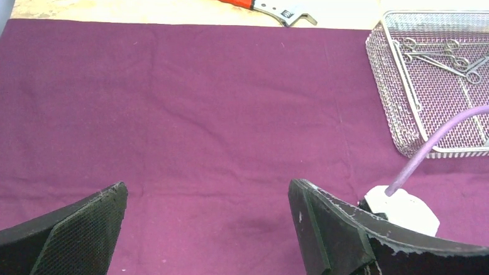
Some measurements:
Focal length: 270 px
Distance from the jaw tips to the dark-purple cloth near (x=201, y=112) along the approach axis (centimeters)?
around 23.3 centimeters
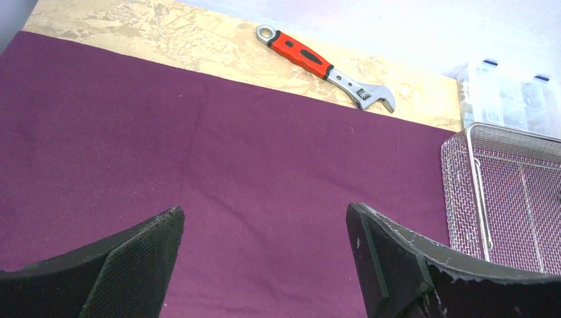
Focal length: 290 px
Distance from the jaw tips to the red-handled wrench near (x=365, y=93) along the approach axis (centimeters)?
around 30.4 centimeters
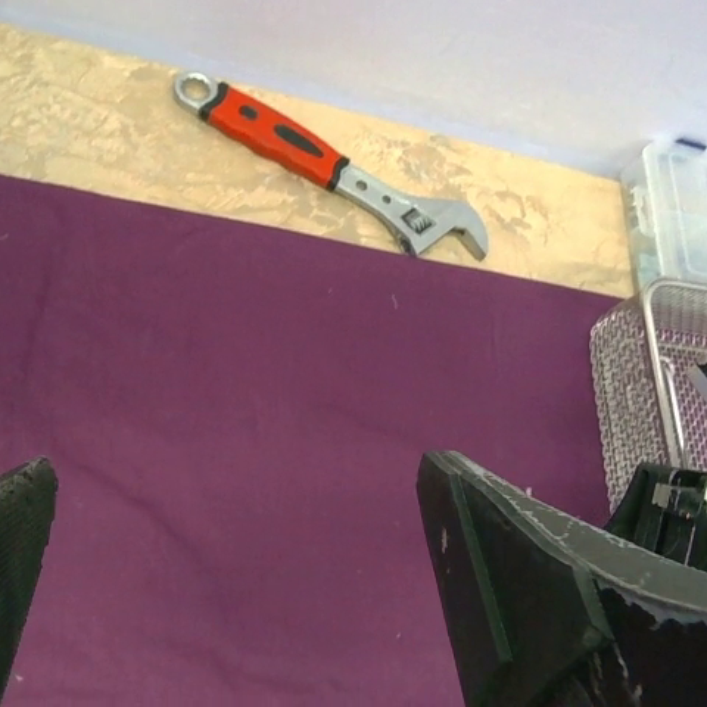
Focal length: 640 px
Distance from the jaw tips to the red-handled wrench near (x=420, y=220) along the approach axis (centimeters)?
around 29.8 centimeters
